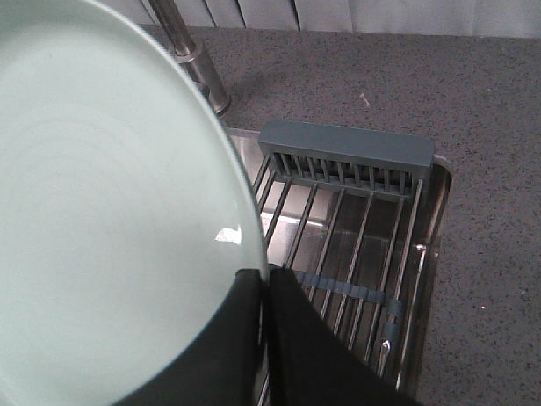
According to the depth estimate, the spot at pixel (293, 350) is 8 cm from the camera.
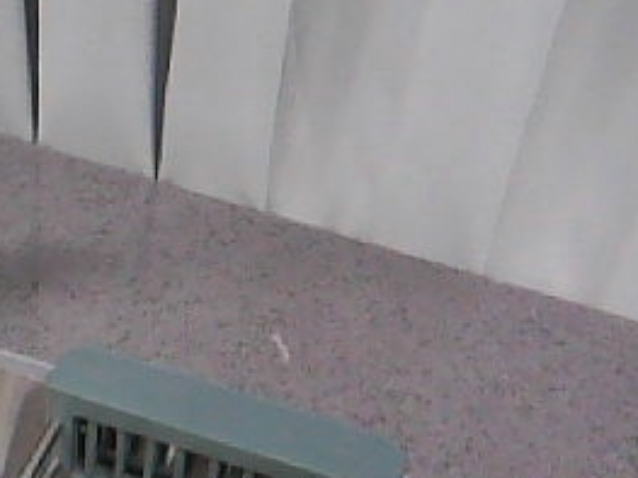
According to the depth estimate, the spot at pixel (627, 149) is 67 cm from the camera.
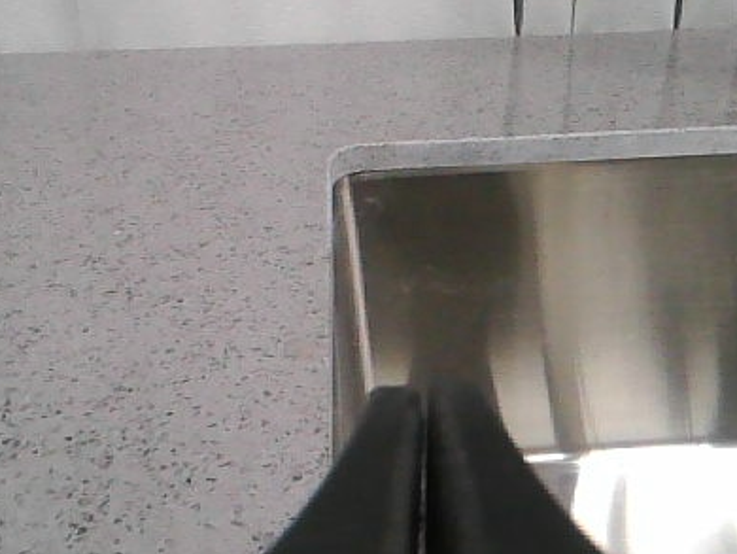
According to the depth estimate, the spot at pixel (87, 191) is 43 cm from the camera.
